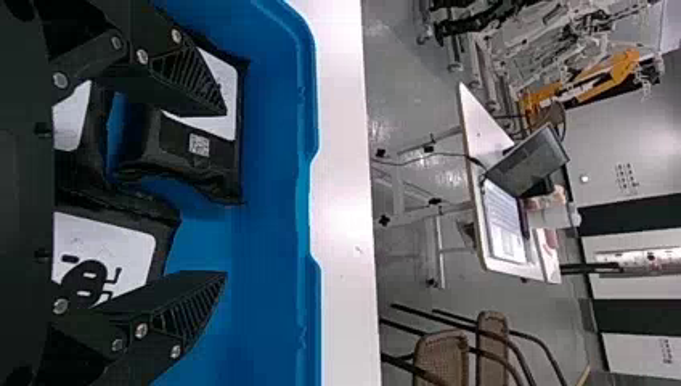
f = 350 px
- the spot at pixel (336, 283) depth estimate: 0.378 m
- the spot at pixel (309, 140) distance to camera: 0.273 m
- less depth (the spot at pixel (355, 142) vs the spot at pixel (498, 322)): the spot at pixel (355, 142)
- the spot at pixel (219, 213)/the spot at pixel (386, 100) farther from lens: the spot at pixel (386, 100)
